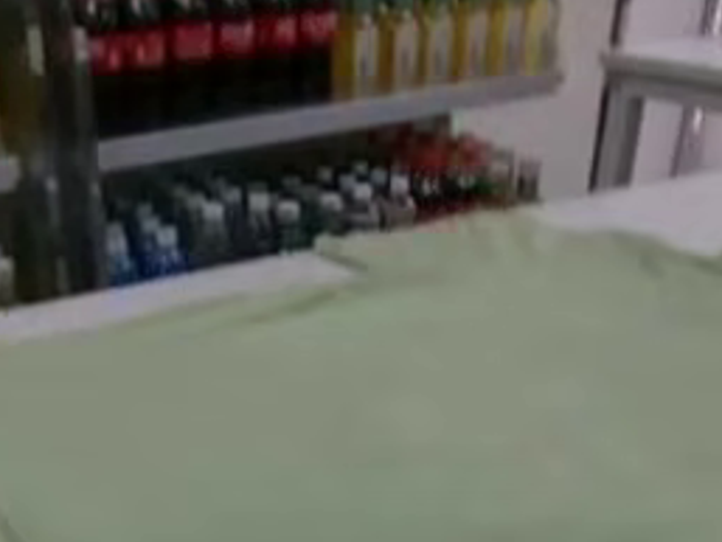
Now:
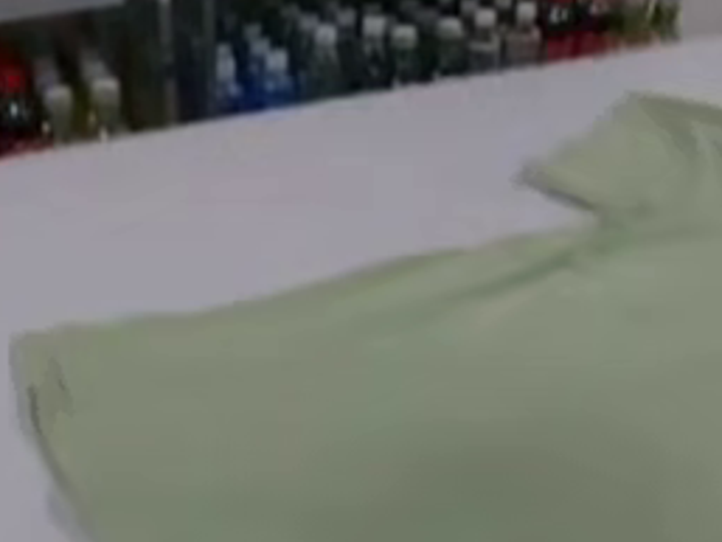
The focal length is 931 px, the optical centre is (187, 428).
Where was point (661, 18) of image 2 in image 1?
[524, 188]
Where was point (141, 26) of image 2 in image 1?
[32, 210]
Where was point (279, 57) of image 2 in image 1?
[169, 233]
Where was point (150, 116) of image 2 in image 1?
[43, 290]
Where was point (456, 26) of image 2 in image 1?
[336, 200]
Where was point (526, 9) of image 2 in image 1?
[400, 183]
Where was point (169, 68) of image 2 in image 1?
[60, 247]
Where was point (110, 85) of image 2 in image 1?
[4, 265]
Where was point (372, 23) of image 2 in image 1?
[257, 200]
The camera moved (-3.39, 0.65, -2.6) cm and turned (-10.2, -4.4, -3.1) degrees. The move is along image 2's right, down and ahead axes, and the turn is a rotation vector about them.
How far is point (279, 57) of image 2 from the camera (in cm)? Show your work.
In image 1: (169, 233)
Lens distortion: small
With the camera's turn undone = (169, 233) rotated by (10.2, 4.4, 3.1) degrees = (258, 52)
Parallax in x = 258 − 279 = -21 px
Pixels from centre = 258 − 187 = 71 px
Depth = (focal length × move right − pixels from centre × move ahead) / parallax = (931 × (-3.39) − 71 × (-2.6)) / (-21) = (-3156.09 − (-184.6)) / (-21) = -2971.49 / (-21) = 141.5 cm
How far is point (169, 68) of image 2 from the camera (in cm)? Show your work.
In image 1: (60, 247)
Lens distortion: small
With the camera's turn undone = (60, 247) rotated by (10.2, 4.4, 3.1) degrees = (143, 64)
Parallax in x = 143 − 169 = -26 px
Pixels from centre = 143 − 187 = -44 px
Depth = (focal length × move right − pixels from centre × move ahead) / parallax = (931 × (-3.39) − (-44) × (-2.6)) / (-26) = (-3156.09 − 114.4) / (-26) = -3270.49 / (-26) = 125.8 cm
